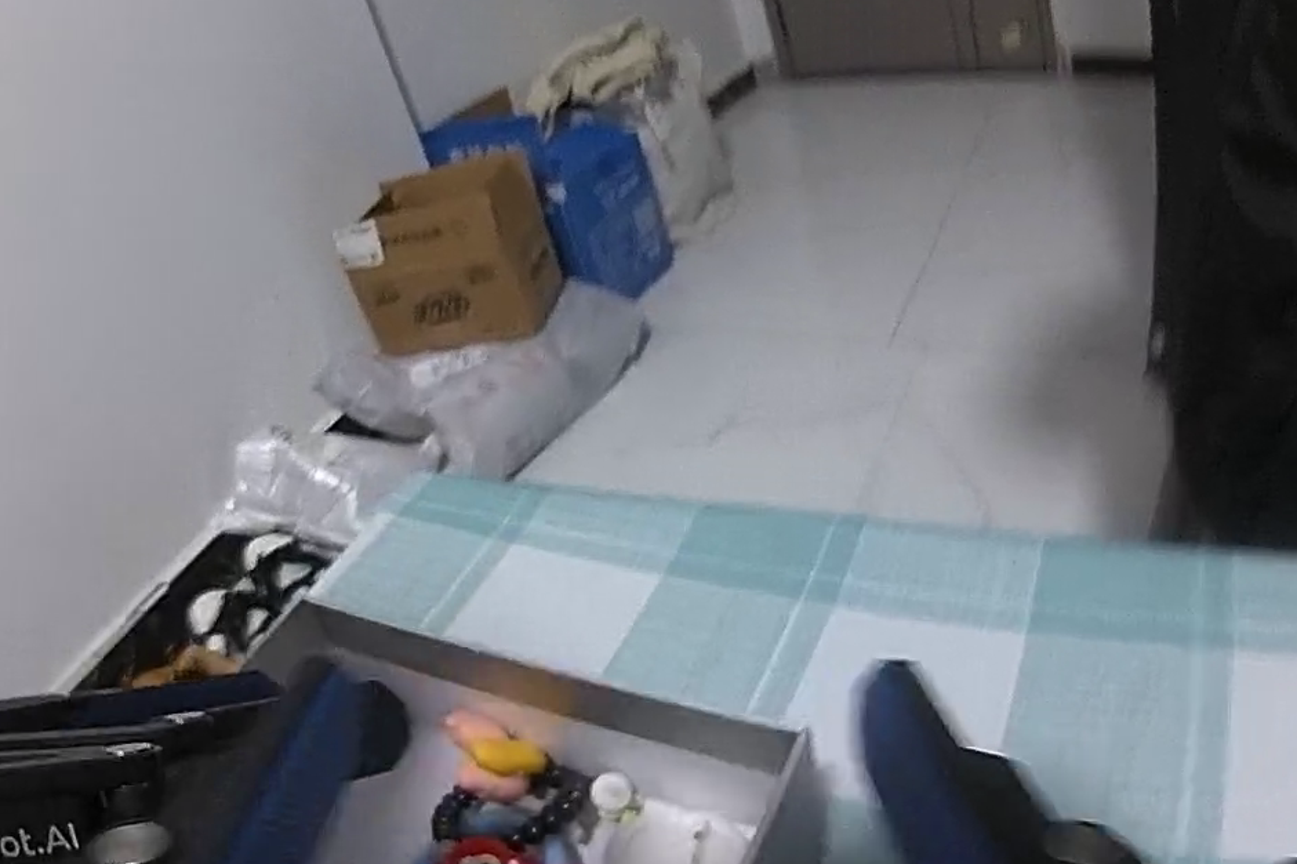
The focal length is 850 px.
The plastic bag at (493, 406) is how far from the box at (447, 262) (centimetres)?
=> 21.2 cm
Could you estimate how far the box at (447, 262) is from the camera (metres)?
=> 1.133 m
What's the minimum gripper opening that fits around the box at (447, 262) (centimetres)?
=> 29.6 cm
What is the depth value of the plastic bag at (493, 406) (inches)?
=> 43.7 in
